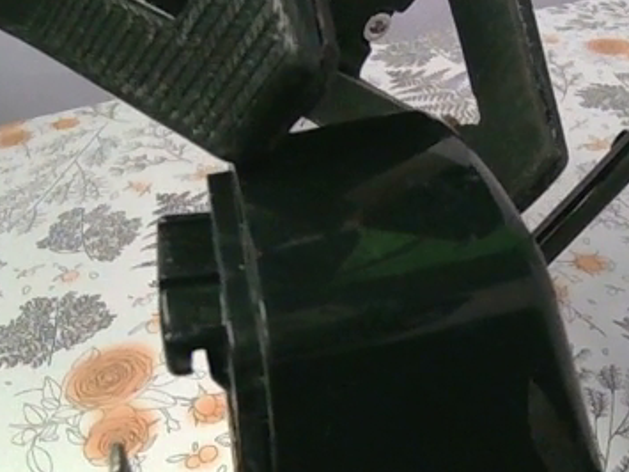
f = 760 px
i need the depth for pixel <397, 197>
71 mm

distance camera pixel <424, 135>
82 mm

the depth at pixel <91, 187>?
535 mm

Find the depth of pixel <126, 283>.
429 mm

Please determine whether pixel <596, 279> is closer to the camera than pixel <530, 350>. Return a boolean.
False

Need depth of pixel <624, 279> from the camera.
363 mm

